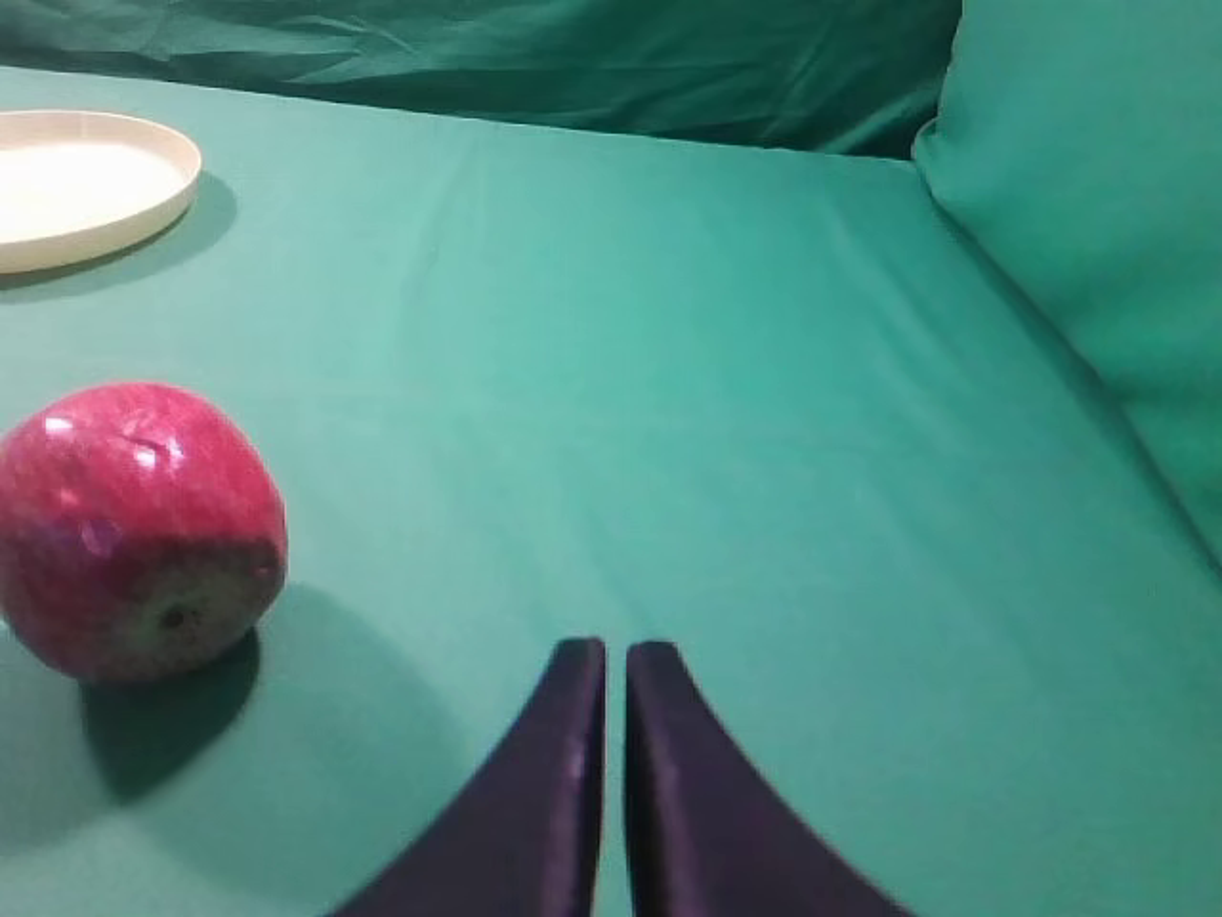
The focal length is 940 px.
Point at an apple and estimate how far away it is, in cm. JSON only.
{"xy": [142, 511], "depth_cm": 23.3}
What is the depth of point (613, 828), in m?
0.25
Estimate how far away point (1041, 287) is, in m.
0.48
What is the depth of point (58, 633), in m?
0.23
